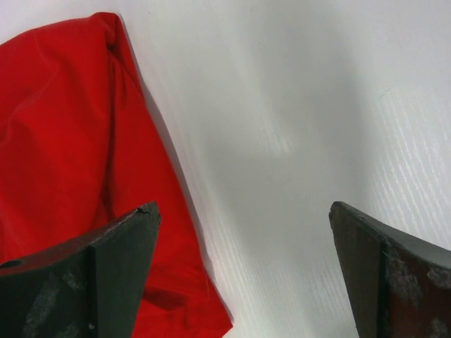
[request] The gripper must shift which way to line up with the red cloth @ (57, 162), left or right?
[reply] left
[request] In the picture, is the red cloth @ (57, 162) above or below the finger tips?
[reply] above
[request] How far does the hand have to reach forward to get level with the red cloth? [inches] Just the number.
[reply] 3.0
